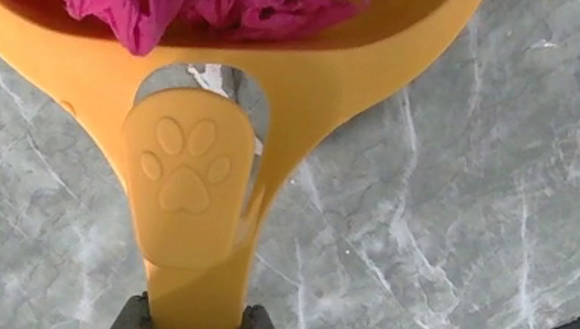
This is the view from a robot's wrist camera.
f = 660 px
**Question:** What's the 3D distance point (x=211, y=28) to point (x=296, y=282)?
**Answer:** about 103 mm

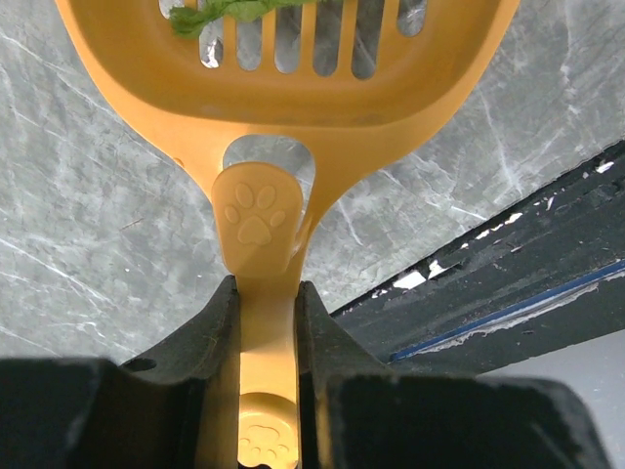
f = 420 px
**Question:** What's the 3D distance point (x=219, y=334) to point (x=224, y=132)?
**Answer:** about 48 mm

